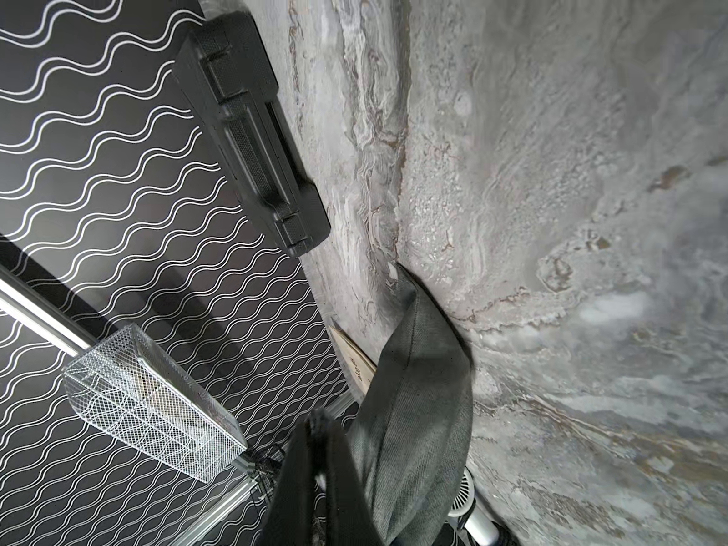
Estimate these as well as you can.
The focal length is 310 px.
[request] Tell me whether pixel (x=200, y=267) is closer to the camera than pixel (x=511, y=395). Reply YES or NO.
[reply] NO
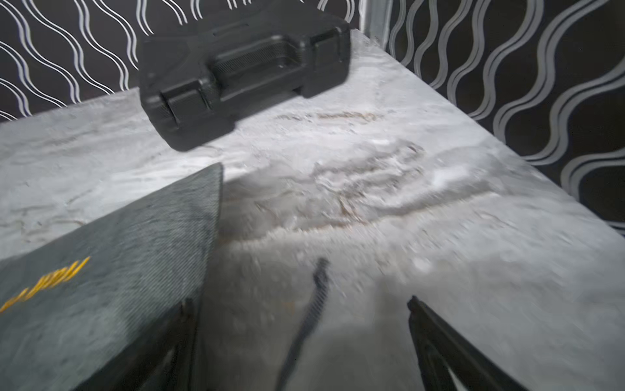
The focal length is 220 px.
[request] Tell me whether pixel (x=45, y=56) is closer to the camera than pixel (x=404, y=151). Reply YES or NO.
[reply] NO
